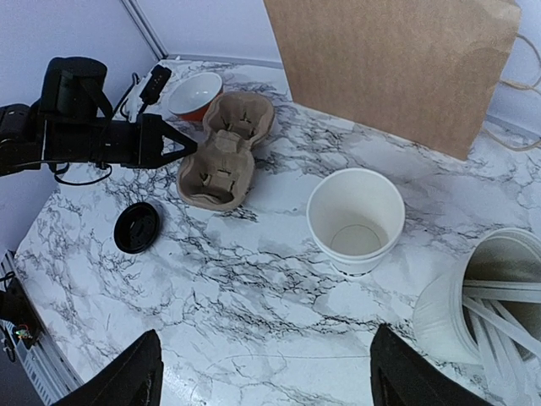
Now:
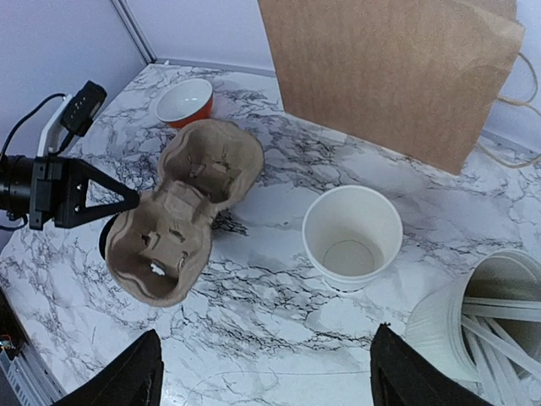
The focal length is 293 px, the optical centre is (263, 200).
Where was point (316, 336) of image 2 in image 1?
[324, 319]
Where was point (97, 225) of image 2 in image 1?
[112, 216]
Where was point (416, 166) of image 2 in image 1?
[423, 152]
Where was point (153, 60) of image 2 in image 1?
[164, 56]
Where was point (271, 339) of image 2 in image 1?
[280, 323]
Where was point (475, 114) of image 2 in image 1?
[478, 98]
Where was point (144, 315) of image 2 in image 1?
[157, 302]
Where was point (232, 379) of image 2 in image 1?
[242, 362]
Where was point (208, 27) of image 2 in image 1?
[216, 22]
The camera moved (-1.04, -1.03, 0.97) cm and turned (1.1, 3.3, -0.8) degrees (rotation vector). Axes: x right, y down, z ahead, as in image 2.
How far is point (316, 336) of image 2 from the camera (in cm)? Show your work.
Match in image 1: (324, 319)
Lens distortion: too large to triangulate
Depth by eye ≈ 31.6 cm
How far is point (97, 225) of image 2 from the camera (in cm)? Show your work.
Match in image 1: (112, 216)
Lens distortion: too large to triangulate
Depth by eye ≈ 47.5 cm
